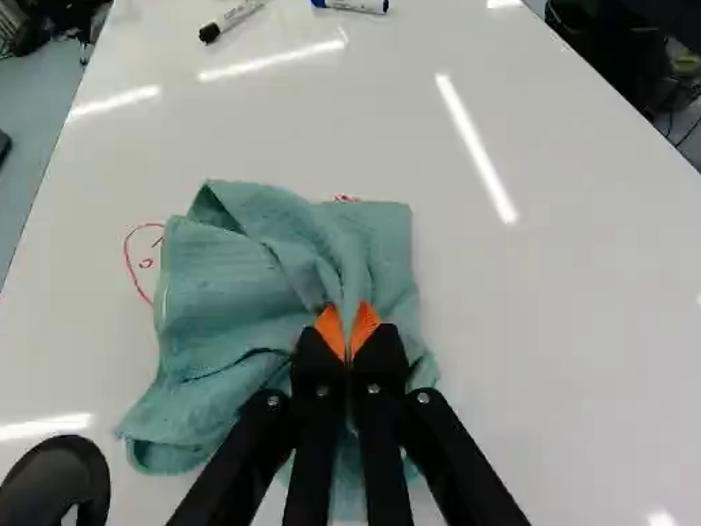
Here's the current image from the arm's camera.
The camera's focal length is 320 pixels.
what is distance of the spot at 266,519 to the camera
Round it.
0.17 metres
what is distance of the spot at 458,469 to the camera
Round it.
0.10 metres
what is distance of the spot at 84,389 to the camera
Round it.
0.22 metres
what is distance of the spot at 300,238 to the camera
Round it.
0.21 metres
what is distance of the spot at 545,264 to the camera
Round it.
0.23 metres
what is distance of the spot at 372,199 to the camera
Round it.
0.27 metres
